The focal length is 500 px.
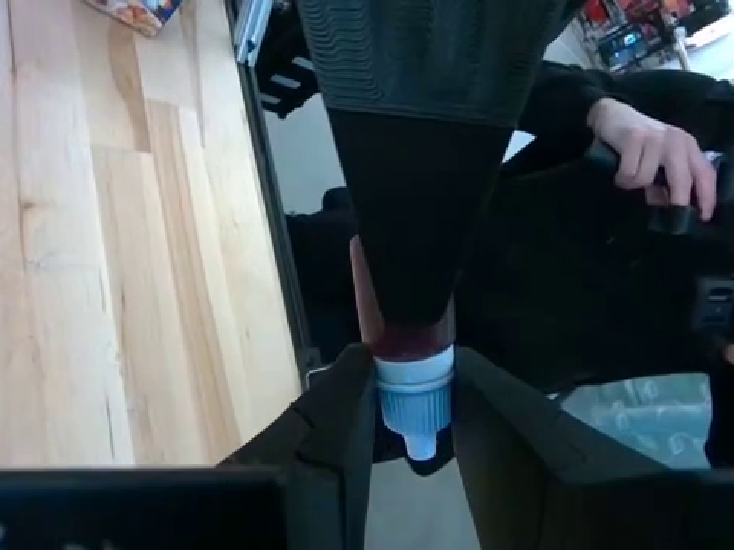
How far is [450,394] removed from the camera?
99 mm

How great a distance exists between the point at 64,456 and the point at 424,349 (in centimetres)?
26.6

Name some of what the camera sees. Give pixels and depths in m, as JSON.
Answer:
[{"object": "white-and-blue cap", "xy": [415, 401], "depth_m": 0.096}]

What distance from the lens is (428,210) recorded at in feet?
0.255

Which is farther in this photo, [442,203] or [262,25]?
[262,25]

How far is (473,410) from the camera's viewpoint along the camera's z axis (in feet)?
0.276

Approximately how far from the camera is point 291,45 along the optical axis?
60.2cm

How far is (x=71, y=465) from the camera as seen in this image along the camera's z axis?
0.271 meters

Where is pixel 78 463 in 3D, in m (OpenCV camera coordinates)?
(-0.162, 0.106, 0.275)

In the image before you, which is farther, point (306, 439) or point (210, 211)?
point (210, 211)

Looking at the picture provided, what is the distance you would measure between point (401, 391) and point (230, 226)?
33.3 cm

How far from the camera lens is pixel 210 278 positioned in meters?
0.373

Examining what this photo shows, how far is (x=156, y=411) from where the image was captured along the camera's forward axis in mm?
315

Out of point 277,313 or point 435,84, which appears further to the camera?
point 277,313

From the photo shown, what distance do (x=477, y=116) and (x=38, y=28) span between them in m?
0.379

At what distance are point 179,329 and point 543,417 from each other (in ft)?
1.028

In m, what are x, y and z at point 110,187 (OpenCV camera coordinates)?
(-0.175, -0.060, 0.336)

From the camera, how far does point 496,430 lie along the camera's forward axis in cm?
7.4
